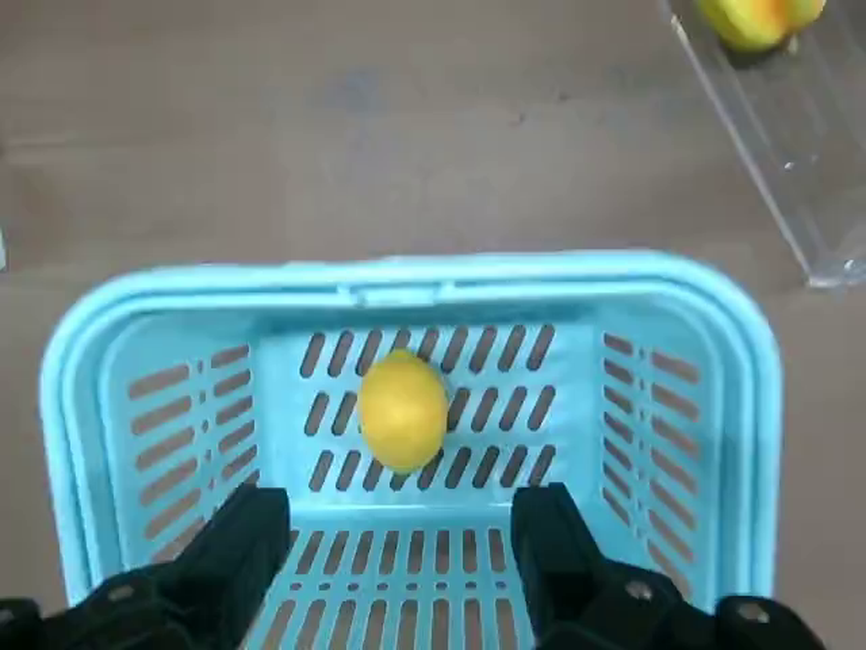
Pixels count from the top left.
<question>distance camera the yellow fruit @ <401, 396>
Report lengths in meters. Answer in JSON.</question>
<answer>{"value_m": 0.352}</answer>
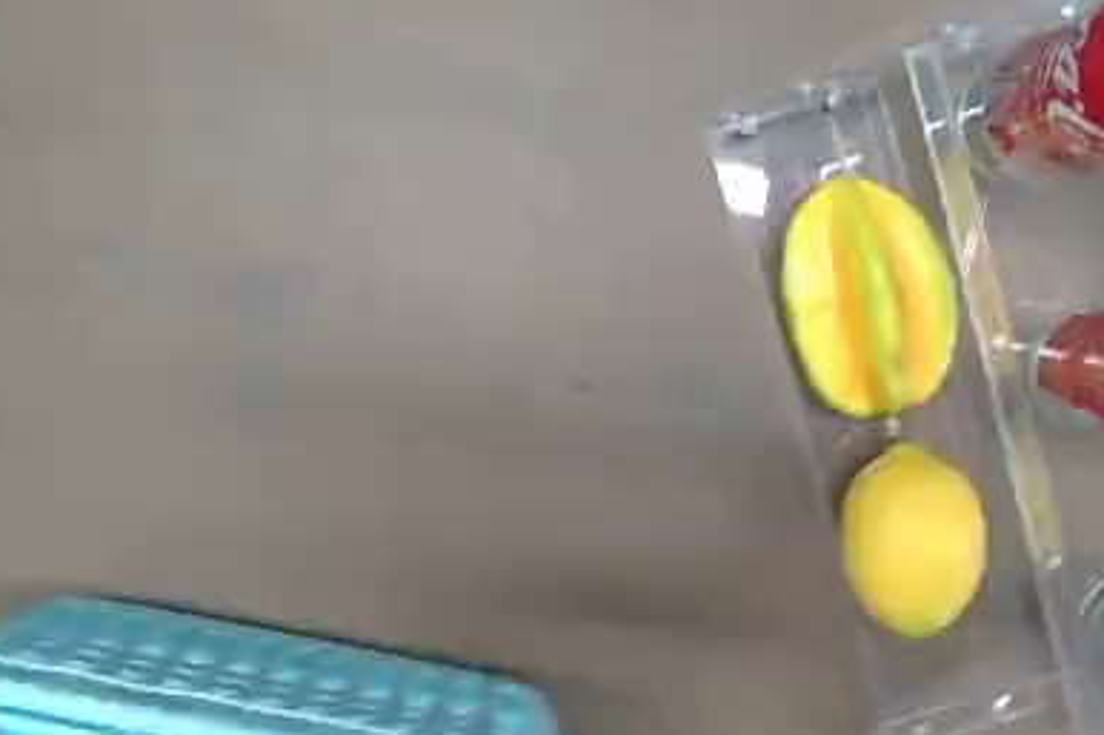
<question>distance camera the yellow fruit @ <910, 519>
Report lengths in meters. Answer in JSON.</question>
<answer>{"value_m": 0.477}</answer>
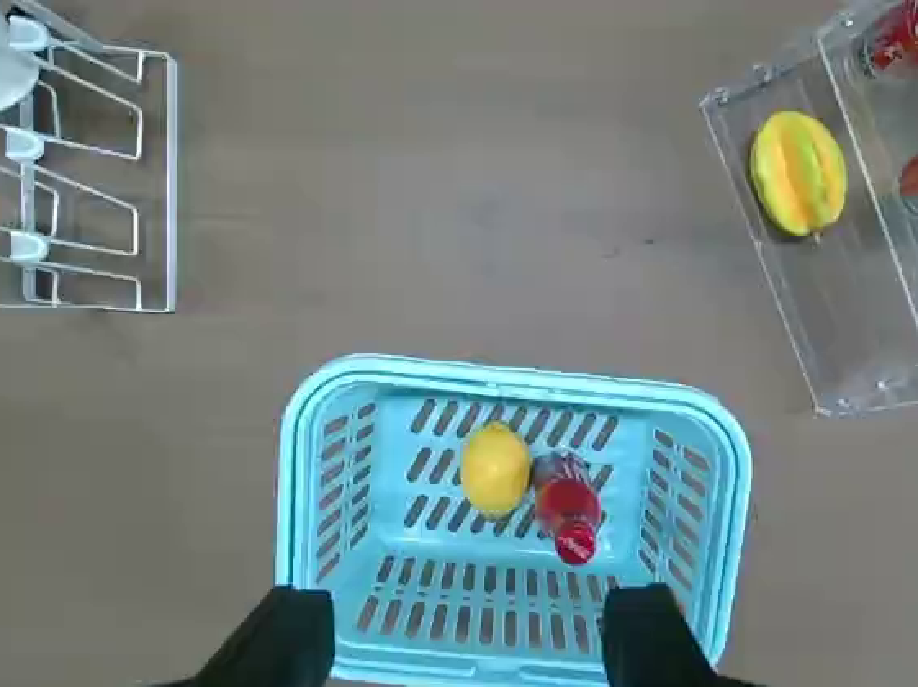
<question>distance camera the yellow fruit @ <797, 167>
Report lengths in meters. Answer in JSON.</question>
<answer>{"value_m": 0.517}</answer>
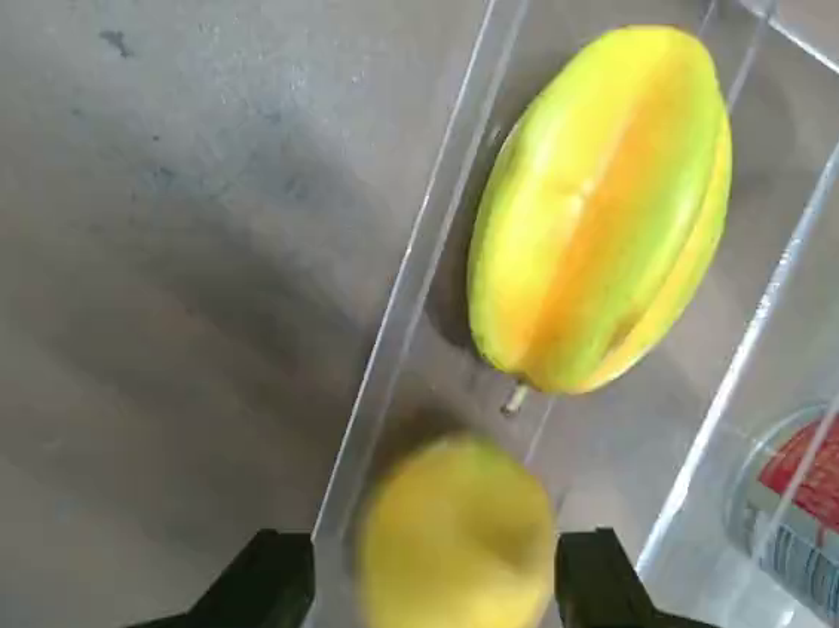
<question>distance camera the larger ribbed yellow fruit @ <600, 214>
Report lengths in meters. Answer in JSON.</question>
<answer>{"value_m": 0.143}</answer>
